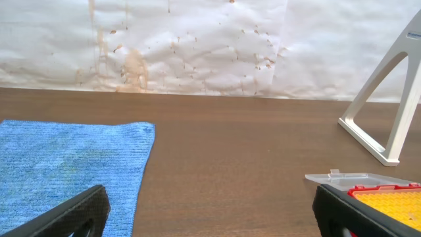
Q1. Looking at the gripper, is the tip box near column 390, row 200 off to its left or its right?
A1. right

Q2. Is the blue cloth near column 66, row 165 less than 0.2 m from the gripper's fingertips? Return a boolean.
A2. false

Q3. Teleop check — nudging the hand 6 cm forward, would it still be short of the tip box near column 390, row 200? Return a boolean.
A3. true

